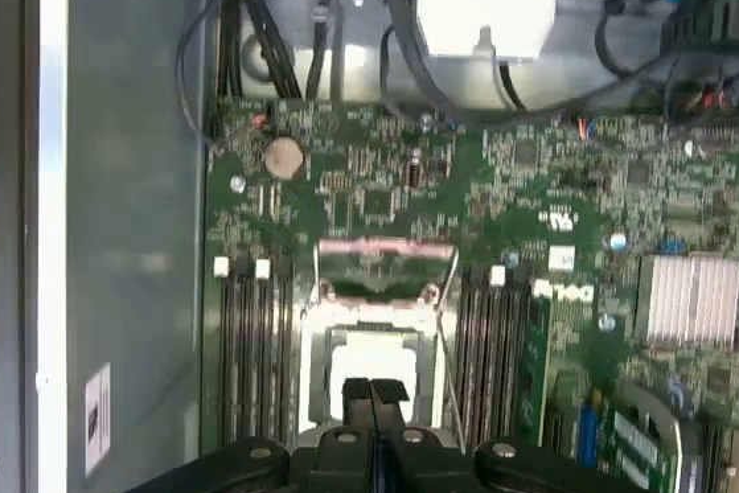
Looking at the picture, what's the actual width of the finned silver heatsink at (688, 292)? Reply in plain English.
Roughly 4.8 cm.
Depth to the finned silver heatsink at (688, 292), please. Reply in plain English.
26.5 cm from the camera.
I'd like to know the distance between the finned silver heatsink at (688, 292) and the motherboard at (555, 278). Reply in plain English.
Best guess: 6.5 cm.
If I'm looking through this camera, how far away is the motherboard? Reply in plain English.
27.6 cm.
